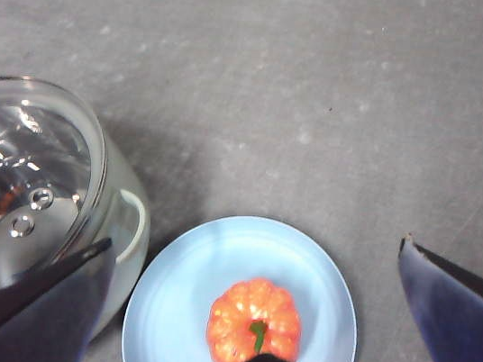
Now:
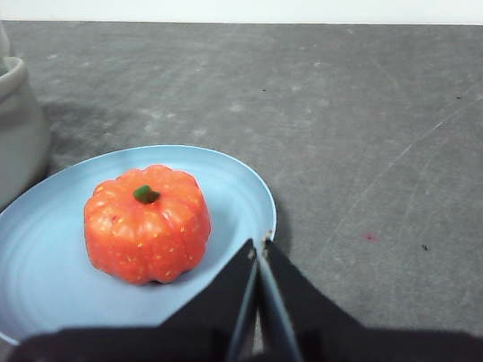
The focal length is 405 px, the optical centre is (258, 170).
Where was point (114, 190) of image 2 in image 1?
[231, 318]
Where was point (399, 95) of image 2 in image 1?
[469, 129]
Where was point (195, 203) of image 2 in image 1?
[295, 331]
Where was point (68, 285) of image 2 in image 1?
out of view
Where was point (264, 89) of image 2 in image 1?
[331, 108]
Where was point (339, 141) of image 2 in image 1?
[406, 201]
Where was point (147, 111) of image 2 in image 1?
[218, 137]
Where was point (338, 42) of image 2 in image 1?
[408, 24]
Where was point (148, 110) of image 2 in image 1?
[219, 135]
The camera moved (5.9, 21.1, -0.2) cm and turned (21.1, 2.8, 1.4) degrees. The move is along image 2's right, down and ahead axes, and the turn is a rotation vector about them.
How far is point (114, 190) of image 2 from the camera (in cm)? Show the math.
Match in image 1: (231, 318)
Lens distortion: small
With the camera's turn undone = (231, 318) rotated by (-21.1, -2.8, -1.4) degrees = (208, 527)
Shift in y = 527 - 190 = 337 px
Pixels from centre = 527 - 170 = 357 px
Depth = (focal length × move down - pixels from centre × move ahead) / shift = (405 × 21.1 - 357 × (-0.2)) / 337 = (8545.5 - (-71.4)) / 337 = 8616.9 / 337 = 25.6 cm
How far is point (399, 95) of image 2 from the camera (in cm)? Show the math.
Match in image 1: (469, 129)
Lens distortion: small
With the camera's turn undone = (469, 129) rotated by (-21.1, -2.8, -1.4) degrees = (451, 275)
Shift in y = 275 - 95 = 180 px
Pixels from centre = 275 - 170 = 105 px
Depth = (focal length × move down - pixels from centre × move ahead) / shift = (405 × 21.1 - 105 × (-0.2)) / 180 = (8545.5 - (-21)) / 180 = 8566.5 / 180 = 47.6 cm
